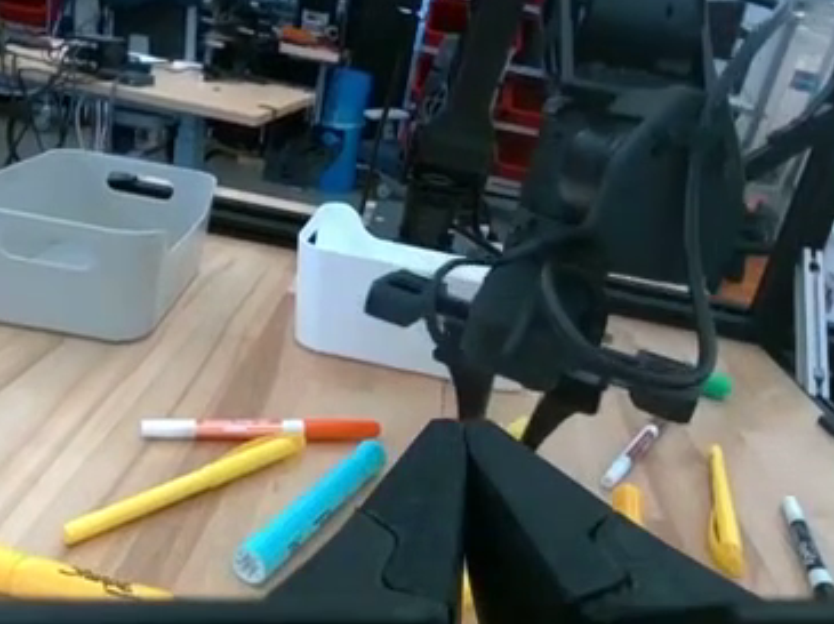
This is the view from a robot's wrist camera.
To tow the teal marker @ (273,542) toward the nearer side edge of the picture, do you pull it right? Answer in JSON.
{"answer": "no"}
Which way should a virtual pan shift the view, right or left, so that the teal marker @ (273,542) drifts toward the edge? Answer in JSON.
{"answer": "right"}
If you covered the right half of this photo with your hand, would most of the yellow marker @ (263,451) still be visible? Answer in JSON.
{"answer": "yes"}
